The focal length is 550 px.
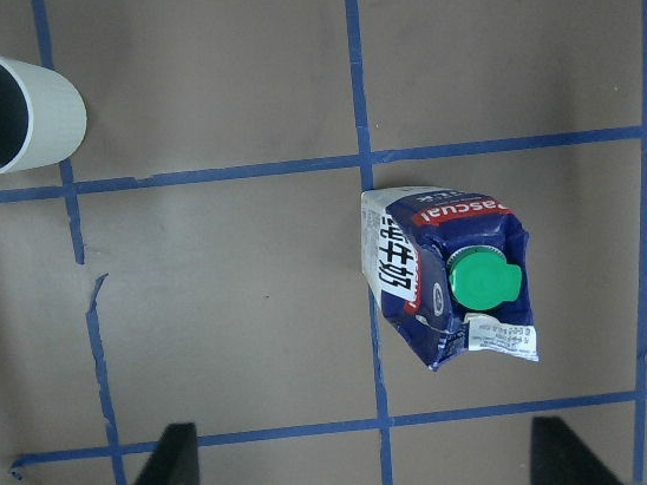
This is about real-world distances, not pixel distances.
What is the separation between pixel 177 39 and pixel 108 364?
281mm

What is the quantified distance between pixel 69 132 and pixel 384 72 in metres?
0.24

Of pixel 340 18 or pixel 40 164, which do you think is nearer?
pixel 40 164

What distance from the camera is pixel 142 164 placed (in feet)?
1.46

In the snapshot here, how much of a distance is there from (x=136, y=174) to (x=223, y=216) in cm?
7.8

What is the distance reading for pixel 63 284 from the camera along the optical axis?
0.47 m

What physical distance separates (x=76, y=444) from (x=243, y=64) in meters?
0.37

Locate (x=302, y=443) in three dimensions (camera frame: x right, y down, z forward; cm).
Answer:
(-1.9, 18.3, 50.5)

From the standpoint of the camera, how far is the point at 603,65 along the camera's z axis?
0.44 m

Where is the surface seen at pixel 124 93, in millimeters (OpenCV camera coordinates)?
(-158, -118, 434)

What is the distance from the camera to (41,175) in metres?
0.45

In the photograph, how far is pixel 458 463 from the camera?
1.691 feet

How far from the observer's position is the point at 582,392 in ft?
1.65

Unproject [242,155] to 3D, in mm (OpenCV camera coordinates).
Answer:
(-66, -71, 447)

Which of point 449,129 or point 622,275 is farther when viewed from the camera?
point 622,275

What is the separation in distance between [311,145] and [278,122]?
0.03 m

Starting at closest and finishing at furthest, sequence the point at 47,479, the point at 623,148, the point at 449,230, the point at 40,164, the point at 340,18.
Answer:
1. the point at 449,230
2. the point at 40,164
3. the point at 340,18
4. the point at 623,148
5. the point at 47,479

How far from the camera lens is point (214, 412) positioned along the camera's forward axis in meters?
0.49

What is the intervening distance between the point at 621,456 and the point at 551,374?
4.43 inches

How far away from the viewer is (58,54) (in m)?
0.43

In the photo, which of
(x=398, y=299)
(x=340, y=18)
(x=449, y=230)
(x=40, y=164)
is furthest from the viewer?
(x=340, y=18)

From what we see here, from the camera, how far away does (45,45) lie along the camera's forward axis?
0.42 meters

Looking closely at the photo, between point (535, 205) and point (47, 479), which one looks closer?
point (535, 205)
